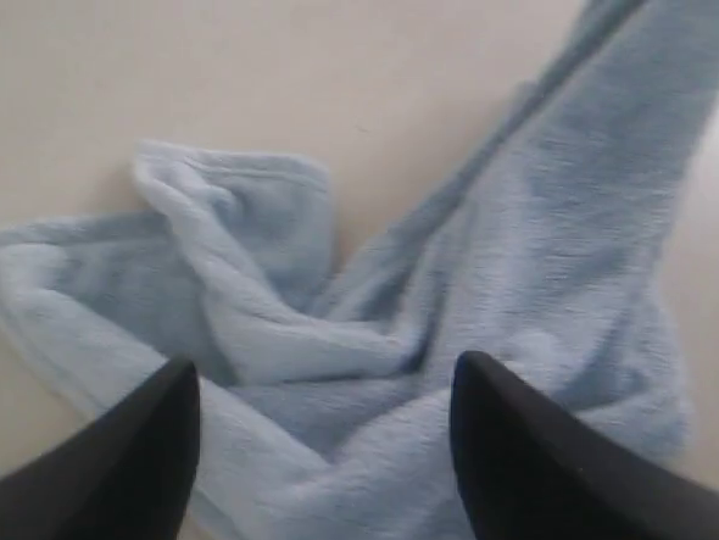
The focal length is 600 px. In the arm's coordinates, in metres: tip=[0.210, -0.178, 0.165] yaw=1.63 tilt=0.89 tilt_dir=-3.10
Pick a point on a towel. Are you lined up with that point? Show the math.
Towel: pixel (525, 262)
Where the gripper would land, going straight down: (319, 529)
Error right in the picture ~ 0.106 m
Error up in the picture ~ 0.128 m
Picture right, in the arm's axes = (cos(yaw), sin(yaw)) = (cos(1.63), sin(1.63)) = (-0.059, 0.998)
Picture up, in the arm's axes = (-sin(yaw), cos(yaw)) = (-0.998, -0.059)
Move = error right * picture right + error up * picture up = 0.106 * (-0.059, 0.998) + 0.128 * (-0.998, -0.059) = (-0.134, 0.098) m
Goal = tip + move = (0.210, -0.178) + (-0.134, 0.098) = (0.076, -0.080) m
Length of the move = sqrt((-0.134)**2 + 0.098**2) = 0.166 m
Lined up (within 0.02 m)? 0.166 >= 0.02, so no
